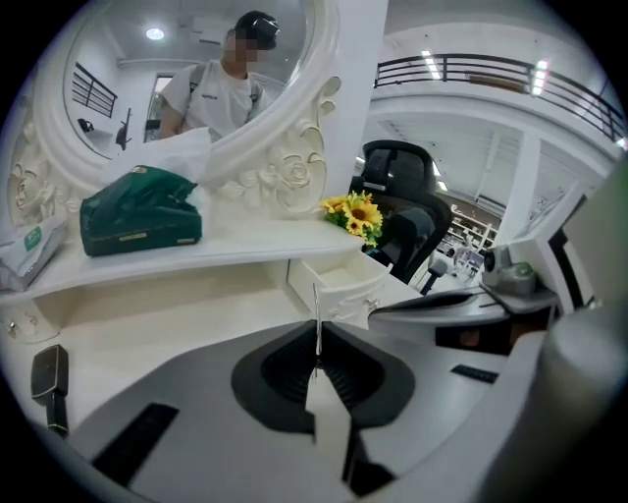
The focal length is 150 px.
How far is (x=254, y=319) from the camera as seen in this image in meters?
0.186

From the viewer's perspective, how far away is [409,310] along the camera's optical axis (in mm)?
100

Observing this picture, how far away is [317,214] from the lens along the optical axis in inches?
14.00

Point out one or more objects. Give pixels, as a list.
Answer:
- open drawer [339,285]
- thin pale stick [318,315]

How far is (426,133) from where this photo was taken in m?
1.936

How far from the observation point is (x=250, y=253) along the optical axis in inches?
6.50

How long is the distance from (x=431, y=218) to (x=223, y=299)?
21.97 inches

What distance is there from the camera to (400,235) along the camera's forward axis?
0.476 metres

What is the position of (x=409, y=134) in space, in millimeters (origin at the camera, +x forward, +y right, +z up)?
(2247, 1902, 2376)

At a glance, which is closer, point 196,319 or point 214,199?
point 196,319

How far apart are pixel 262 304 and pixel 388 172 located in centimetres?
51.6

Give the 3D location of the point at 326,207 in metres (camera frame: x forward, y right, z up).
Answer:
(0.350, 0.025, 0.104)

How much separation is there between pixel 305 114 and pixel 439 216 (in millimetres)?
440

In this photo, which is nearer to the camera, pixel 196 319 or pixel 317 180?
pixel 196 319

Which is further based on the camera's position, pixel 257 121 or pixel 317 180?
pixel 317 180

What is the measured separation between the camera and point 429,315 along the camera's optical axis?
80 millimetres

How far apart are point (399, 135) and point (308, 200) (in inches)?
144.04

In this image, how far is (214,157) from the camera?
0.166 m
